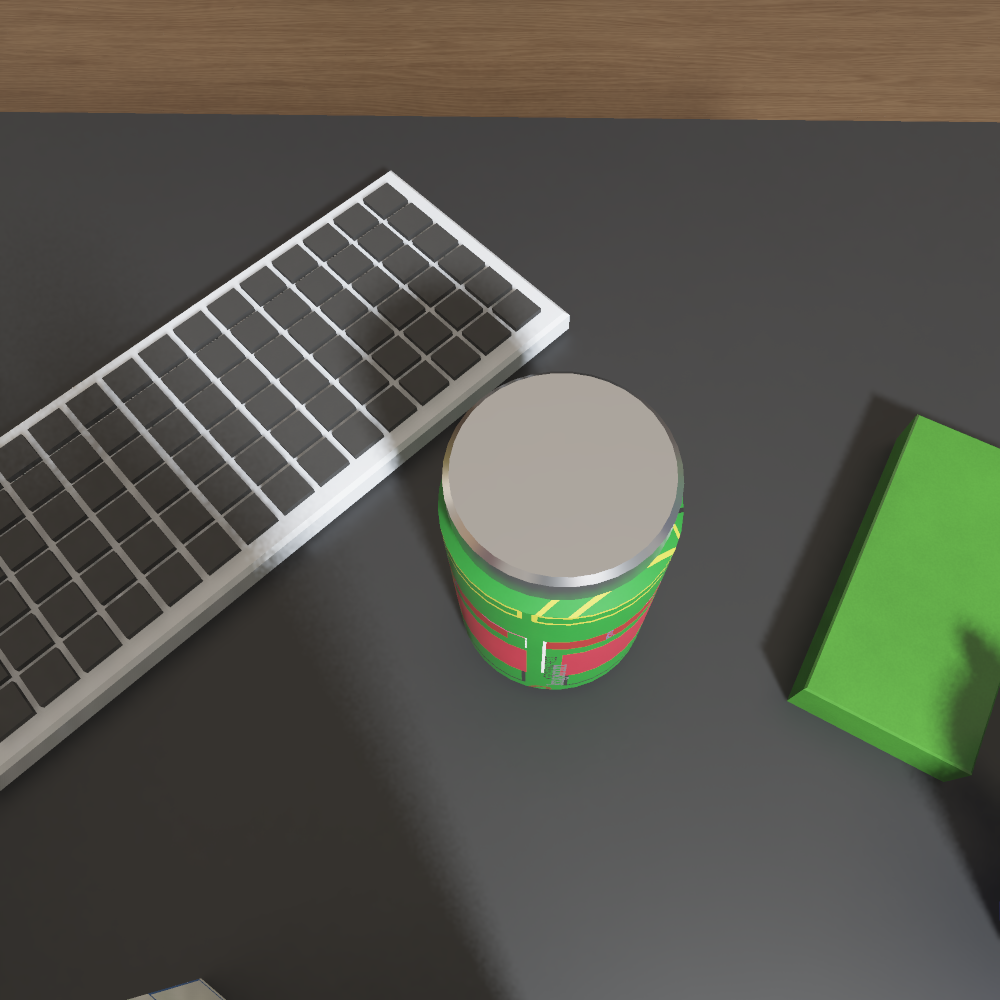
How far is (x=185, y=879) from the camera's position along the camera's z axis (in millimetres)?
296

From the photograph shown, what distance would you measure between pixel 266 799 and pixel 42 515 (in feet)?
0.50

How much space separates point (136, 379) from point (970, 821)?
0.38 meters

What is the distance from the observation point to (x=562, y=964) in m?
0.28

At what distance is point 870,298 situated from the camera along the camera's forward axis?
1.299 ft

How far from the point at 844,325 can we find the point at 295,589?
0.921ft

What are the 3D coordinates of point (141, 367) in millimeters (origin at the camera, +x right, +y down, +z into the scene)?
(-164, -61, 375)

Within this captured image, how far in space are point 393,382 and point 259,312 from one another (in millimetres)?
77

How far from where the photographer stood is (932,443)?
336 millimetres

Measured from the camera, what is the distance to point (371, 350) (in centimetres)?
37.3

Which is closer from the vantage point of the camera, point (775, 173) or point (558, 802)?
point (558, 802)

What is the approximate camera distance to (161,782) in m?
0.31

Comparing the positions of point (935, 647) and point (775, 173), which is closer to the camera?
point (935, 647)

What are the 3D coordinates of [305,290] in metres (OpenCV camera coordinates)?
(-0.092, -0.099, 0.387)

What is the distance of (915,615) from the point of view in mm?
306

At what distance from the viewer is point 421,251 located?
39.8 centimetres

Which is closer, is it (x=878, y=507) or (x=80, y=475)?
(x=878, y=507)
